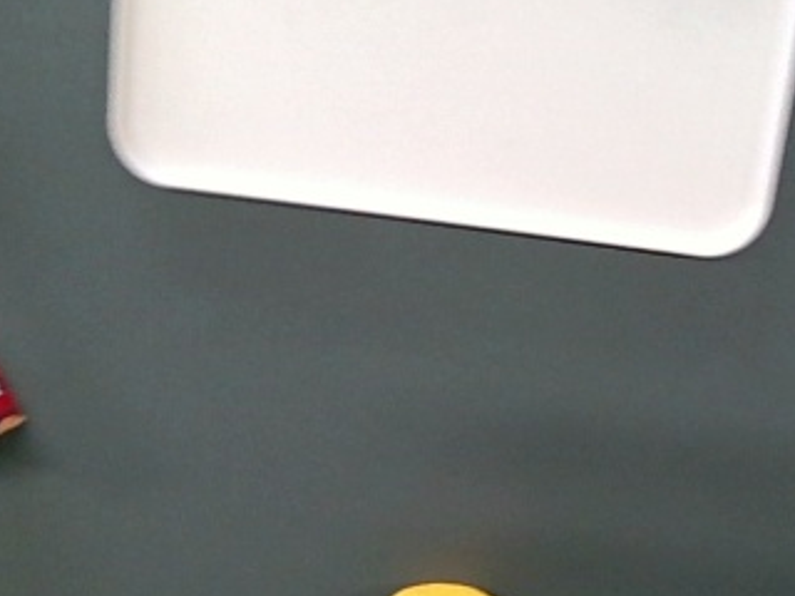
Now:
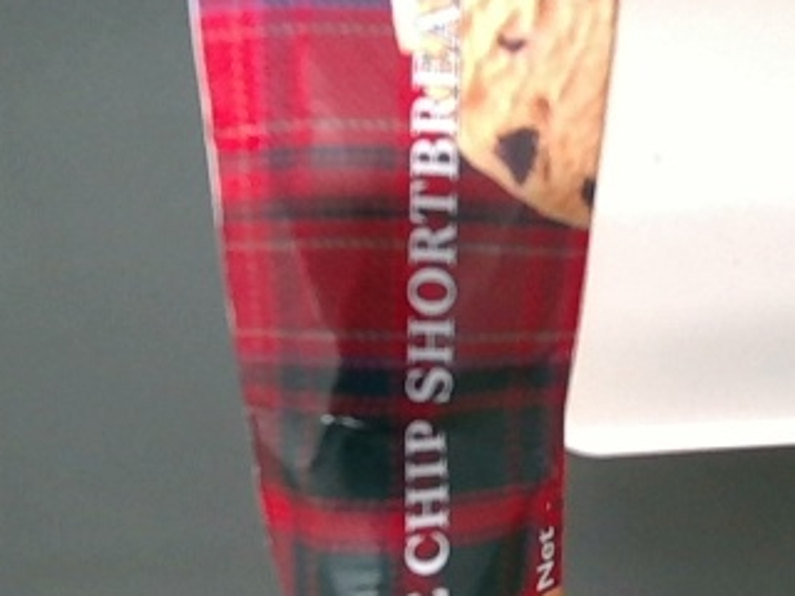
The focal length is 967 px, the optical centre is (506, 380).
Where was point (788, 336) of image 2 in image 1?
[332, 119]
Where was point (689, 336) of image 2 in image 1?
[254, 103]
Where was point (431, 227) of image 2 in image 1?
out of view
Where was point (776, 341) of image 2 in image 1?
[322, 121]
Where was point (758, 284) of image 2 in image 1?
[315, 71]
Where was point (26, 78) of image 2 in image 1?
out of view
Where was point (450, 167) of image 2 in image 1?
out of view
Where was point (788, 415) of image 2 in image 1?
[324, 186]
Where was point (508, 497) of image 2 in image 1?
moved
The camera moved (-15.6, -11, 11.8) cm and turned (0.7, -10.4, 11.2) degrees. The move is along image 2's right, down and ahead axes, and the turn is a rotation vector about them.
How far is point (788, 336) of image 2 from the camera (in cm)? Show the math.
Same point in image 1: (332, 119)
Lens distortion: small
Corrected for the turn = (332, 119) rotated by (-0.7, 10.4, -11.2) degrees = (464, 158)
Parallax in x = 464 - 788 = -324 px
Pixels from centre = 464 - 506 = -42 px
Depth = (focal length · move right - pixels from centre · move ahead) / parallax = (967 · (-15.6) - (-42) · 11.8) / (-324) = (-15085.2 - (-495.6)) / (-324) = -14589.6 / (-324) = 45.0 cm
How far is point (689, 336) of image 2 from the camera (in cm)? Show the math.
Same point in image 1: (254, 103)
Lens distortion: small
Corrected for the turn = (254, 103) rotated by (-0.7, 10.4, -11.2) degrees = (389, 160)
Parallax in x = 389 - 689 = -300 px
Pixels from centre = 389 - 506 = -117 px
Depth = (focal length · move right - pixels from centre · move ahead) / parallax = (967 · (-15.6) - (-117) · 11.8) / (-300) = (-15085.2 - (-1380.6)) / (-300) = -13704.6 / (-300) = 45.7 cm
